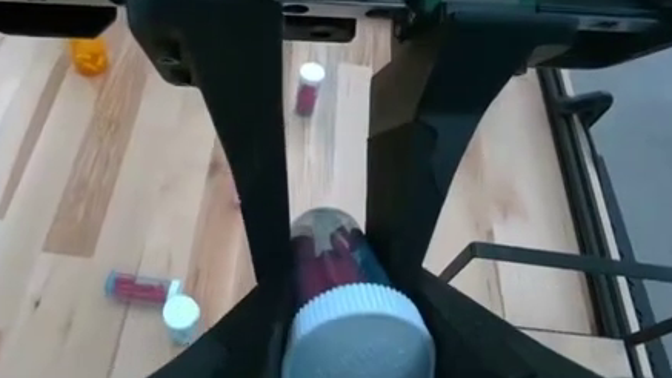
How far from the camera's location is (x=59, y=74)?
1.761ft

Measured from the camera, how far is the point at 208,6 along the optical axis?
9.3cm

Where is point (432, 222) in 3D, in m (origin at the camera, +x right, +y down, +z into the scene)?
(0.022, 0.008, 0.119)

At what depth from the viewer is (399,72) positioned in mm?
129

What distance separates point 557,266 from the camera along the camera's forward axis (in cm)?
32.0

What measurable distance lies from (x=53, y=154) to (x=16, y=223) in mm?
82

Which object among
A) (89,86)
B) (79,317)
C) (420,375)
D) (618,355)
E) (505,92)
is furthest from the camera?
(505,92)

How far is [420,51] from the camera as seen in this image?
11.7 cm

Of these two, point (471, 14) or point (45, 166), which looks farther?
point (45, 166)

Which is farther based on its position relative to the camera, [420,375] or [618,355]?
[618,355]

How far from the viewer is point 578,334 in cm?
45.0

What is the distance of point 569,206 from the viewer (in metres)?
0.584

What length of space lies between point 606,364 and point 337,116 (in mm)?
360

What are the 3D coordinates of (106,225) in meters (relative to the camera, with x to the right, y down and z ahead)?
(-0.218, 0.034, 0.456)

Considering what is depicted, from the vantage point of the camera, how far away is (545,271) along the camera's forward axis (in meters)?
0.529

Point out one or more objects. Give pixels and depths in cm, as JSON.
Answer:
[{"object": "white cap", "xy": [357, 361], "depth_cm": 8.1}]

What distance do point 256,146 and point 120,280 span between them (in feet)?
1.200

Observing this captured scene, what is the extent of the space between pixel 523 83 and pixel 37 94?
591mm
